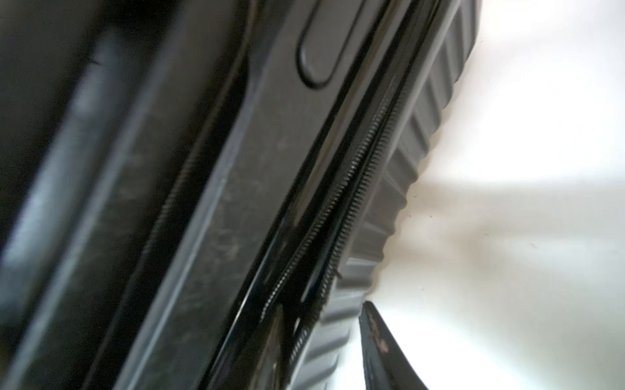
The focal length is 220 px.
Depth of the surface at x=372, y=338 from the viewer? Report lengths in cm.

7.3 centimeters.

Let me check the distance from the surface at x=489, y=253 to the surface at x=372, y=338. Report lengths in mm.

113 millimeters.

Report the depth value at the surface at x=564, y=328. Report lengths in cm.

11.2 centimeters.

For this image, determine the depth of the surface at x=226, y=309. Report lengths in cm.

8.6 centimeters.

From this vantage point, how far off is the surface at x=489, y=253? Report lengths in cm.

13.8 centimeters.

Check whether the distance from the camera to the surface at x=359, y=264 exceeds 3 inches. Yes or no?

Yes.

